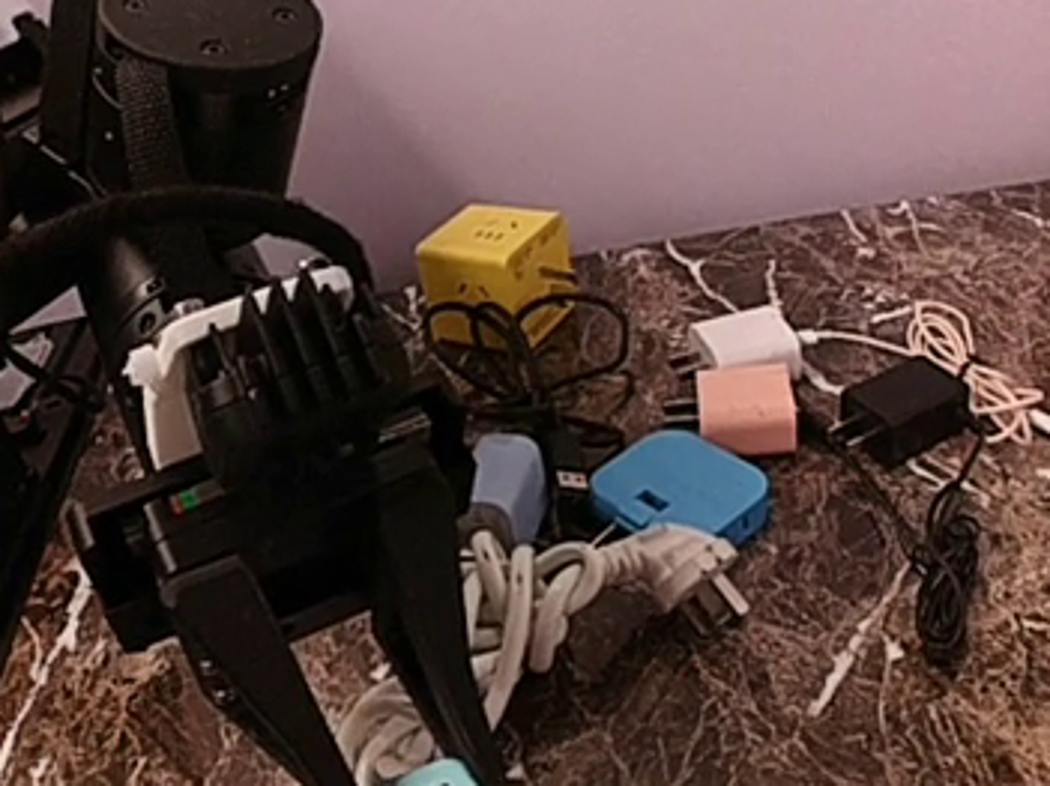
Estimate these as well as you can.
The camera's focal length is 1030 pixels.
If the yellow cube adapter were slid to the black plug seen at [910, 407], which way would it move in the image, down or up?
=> down
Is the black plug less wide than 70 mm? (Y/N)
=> Y
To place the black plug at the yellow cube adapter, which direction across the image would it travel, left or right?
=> left
